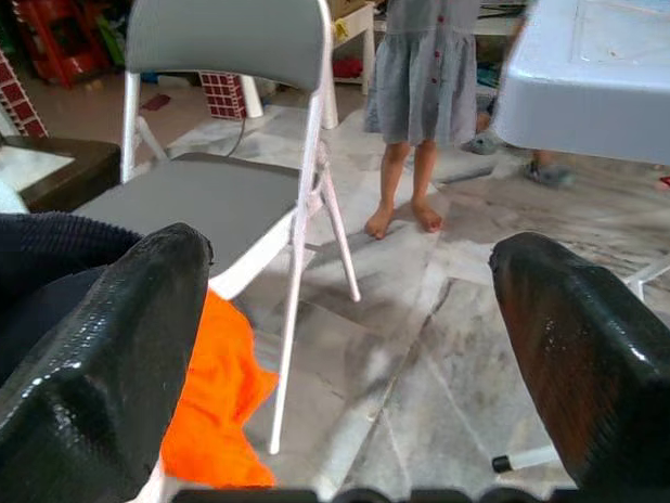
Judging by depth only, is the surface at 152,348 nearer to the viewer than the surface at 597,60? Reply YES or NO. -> YES
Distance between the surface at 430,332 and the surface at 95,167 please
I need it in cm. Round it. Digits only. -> 82
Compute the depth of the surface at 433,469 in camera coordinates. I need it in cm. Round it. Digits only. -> 80
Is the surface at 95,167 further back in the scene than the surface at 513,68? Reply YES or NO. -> YES
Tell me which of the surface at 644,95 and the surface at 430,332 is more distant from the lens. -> surface at 430,332
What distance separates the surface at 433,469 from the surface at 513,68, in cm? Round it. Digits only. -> 73
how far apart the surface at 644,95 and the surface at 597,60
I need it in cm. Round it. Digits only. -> 5
